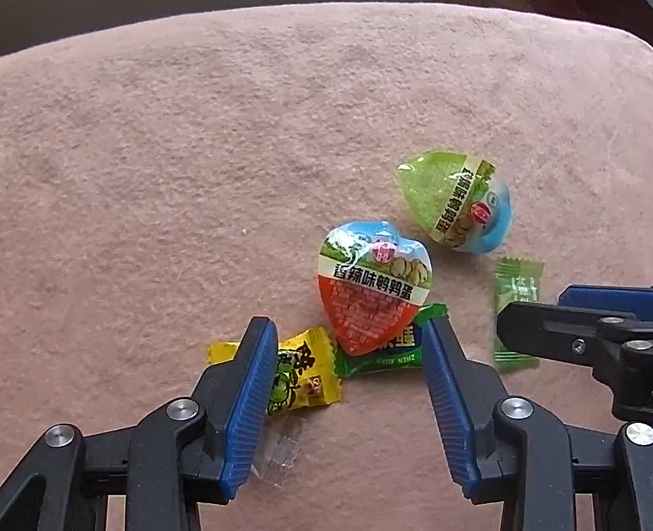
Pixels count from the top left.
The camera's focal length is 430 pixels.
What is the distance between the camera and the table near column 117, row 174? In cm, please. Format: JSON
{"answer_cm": 15.1}
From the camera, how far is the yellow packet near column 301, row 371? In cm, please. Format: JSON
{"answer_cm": 13.8}
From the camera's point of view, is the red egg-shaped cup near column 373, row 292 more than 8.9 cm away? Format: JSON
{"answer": true}
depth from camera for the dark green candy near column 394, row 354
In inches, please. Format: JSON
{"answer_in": 5.9}
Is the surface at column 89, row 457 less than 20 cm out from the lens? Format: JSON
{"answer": true}
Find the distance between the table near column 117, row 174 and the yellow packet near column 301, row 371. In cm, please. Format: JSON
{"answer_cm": 10.2}
